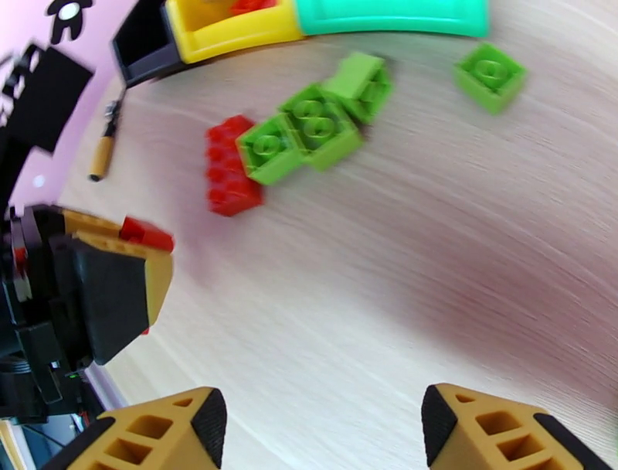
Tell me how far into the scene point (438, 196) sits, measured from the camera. 16.3cm
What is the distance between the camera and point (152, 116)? 29.1cm
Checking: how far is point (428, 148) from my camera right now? 16.9cm
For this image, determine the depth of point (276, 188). 20.6cm
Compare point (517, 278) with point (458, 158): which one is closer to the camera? Point (517, 278)
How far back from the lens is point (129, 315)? 13.1cm
